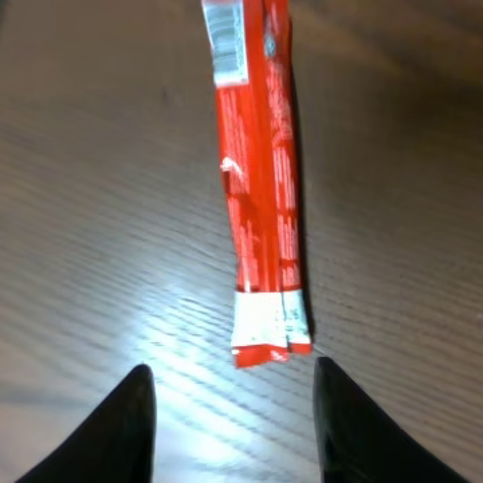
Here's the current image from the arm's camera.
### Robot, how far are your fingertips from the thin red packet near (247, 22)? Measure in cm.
14.1

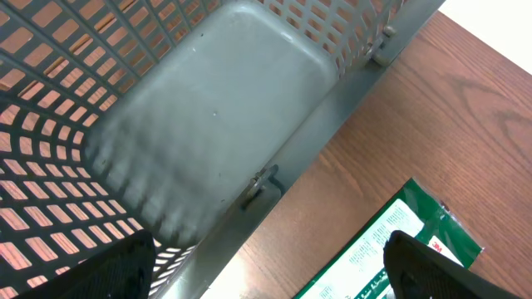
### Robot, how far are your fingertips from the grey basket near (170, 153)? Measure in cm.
33.9

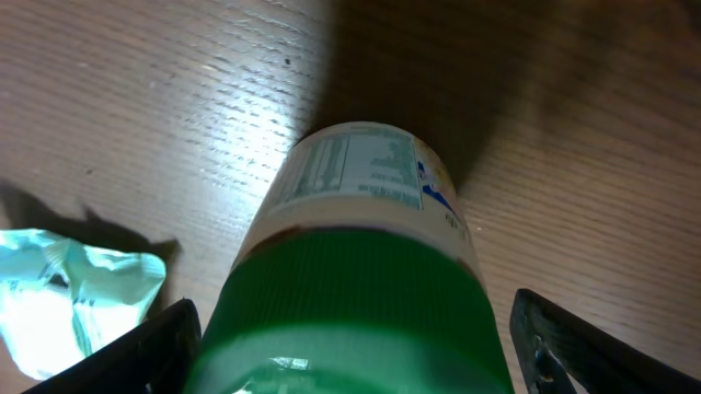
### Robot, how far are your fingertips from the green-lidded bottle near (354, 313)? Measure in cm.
4.2

